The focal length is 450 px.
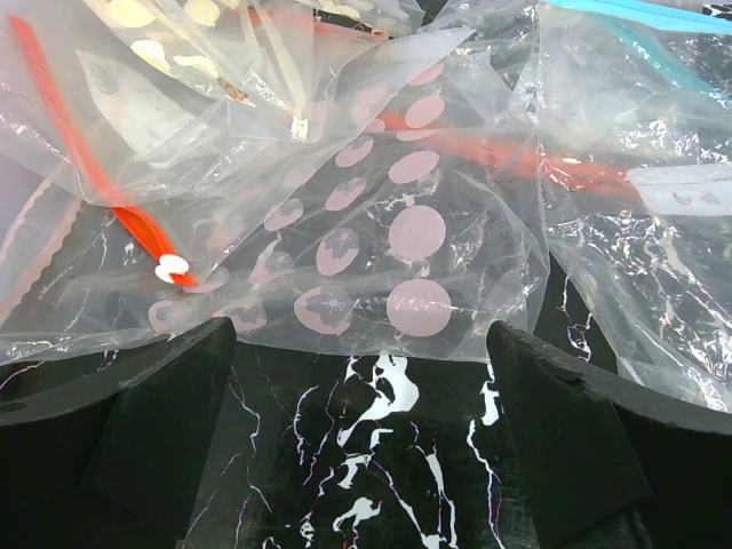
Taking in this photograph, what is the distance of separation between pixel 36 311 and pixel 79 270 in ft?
0.105

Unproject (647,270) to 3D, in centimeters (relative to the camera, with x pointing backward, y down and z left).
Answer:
(-26.6, -0.5, -16.9)

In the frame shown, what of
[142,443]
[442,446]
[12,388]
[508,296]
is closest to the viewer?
[142,443]

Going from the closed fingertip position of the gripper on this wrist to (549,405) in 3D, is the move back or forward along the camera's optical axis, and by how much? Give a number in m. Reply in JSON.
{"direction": "back", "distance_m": 0.050}

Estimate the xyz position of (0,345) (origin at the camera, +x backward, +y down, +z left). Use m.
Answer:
(-0.237, 0.036, 0.197)

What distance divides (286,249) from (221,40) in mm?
182

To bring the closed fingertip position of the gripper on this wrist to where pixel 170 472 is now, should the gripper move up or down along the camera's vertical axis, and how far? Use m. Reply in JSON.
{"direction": "down", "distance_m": 0.026}

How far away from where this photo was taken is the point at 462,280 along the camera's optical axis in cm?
19.0

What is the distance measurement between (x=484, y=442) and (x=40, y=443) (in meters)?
0.195

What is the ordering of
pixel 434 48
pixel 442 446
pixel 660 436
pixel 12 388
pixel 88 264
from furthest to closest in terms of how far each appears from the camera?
pixel 434 48 → pixel 88 264 → pixel 12 388 → pixel 442 446 → pixel 660 436

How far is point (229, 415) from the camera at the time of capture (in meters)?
0.229

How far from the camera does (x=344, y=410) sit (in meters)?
0.228

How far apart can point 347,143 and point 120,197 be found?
0.144 m

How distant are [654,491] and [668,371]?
0.205 meters

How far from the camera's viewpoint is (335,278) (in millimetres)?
205

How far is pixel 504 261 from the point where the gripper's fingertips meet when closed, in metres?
0.083

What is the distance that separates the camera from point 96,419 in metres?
0.074

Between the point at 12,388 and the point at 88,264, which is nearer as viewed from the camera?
the point at 12,388

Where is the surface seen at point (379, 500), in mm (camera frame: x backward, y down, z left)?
(-205, 102, -5)

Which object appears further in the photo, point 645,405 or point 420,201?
point 420,201

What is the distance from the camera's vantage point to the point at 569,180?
30.4 cm

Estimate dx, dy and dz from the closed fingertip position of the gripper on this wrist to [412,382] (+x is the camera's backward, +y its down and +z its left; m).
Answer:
(-0.085, 0.035, -0.025)

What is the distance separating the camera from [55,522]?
0.068 m

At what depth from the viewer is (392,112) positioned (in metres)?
0.283

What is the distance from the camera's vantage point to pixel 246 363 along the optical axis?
0.245 m

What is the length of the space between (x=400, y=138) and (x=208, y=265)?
0.129m

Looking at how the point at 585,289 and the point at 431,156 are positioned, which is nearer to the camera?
the point at 431,156
